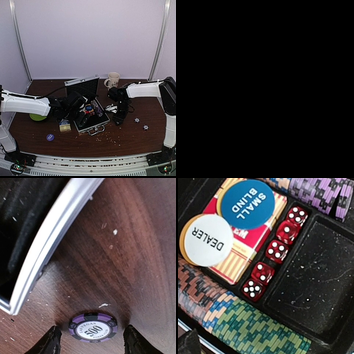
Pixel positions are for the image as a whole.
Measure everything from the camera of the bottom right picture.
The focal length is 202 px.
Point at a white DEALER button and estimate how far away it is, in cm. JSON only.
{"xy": [205, 240], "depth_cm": 16.9}
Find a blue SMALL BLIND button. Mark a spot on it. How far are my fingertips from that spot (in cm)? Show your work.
Where the fingertips would meet: pixel (277, 345), depth ≈ 9.3 cm
Blue SMALL BLIND button: pixel (246, 205), depth ≈ 17.4 cm
Ahead = object depth - fingertip depth = 17.4 - 9.3 = 8.1 cm
Right of the fingertips ≈ -2.6 cm
Down from the fingertips ≈ -8.4 cm
Total distance = √(ahead² + right² + down²) = √(8.1² + (-2.6)² + (-8.4)²) = 12.0 cm
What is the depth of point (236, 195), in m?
0.177
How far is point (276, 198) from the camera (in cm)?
18.1
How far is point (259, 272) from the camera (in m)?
0.172
